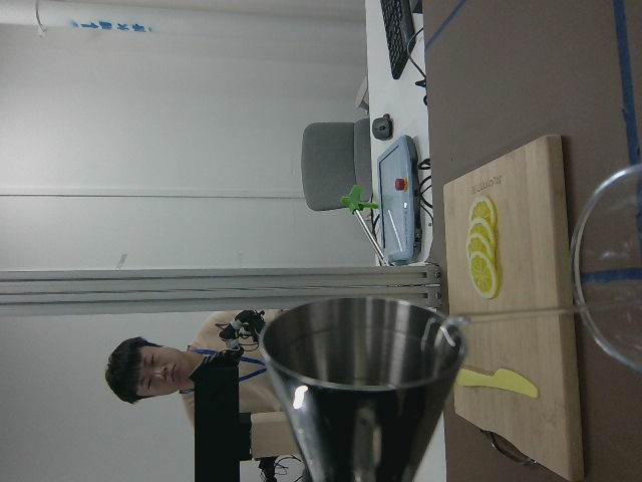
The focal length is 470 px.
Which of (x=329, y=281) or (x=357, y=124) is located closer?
(x=329, y=281)

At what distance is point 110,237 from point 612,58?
100.63 inches

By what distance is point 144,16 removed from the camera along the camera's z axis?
2353 mm

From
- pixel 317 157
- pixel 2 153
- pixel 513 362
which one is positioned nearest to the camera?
pixel 513 362

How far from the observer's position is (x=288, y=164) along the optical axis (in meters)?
2.747

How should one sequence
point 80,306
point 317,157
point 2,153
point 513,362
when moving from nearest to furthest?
point 513,362 → point 80,306 → point 317,157 → point 2,153

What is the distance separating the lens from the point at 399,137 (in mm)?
1230

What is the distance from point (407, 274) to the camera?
0.720m

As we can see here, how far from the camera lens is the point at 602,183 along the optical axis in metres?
0.407

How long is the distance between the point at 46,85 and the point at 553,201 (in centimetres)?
290.0

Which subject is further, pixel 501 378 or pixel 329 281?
pixel 329 281

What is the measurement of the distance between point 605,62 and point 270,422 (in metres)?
1.154

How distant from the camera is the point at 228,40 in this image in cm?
277.8

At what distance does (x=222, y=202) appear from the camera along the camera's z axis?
2652 mm

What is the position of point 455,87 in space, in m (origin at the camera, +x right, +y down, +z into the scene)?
(0.197, -0.228, 0.683)

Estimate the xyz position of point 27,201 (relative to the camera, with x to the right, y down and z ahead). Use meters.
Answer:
(-1.578, -0.227, 2.498)

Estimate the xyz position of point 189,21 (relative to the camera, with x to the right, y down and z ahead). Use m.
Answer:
(-0.684, -1.148, 2.408)

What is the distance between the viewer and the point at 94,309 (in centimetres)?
64.9

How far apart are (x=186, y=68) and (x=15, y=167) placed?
1.078 m

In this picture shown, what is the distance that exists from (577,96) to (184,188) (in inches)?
95.33

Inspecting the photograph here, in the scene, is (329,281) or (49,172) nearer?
(329,281)

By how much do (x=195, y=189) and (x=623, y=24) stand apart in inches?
96.67

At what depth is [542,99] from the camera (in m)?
0.488
